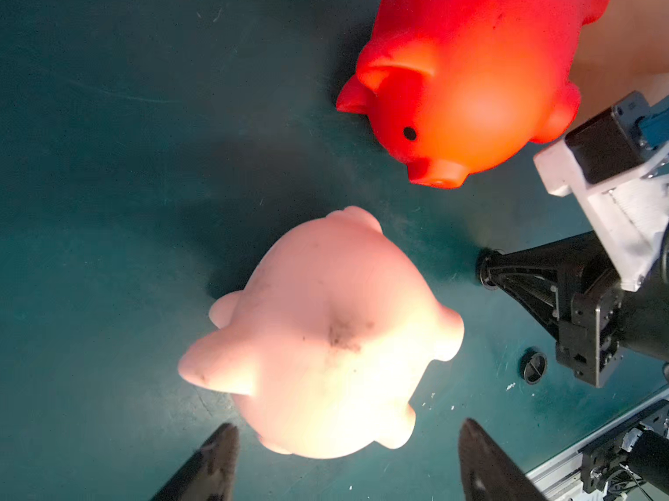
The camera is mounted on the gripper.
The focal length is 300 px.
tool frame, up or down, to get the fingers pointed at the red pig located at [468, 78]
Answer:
up
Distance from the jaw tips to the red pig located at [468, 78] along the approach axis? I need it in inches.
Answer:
3.2
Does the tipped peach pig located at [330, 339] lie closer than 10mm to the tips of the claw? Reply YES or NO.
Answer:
NO.
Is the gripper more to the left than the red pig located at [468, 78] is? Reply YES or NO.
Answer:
YES.
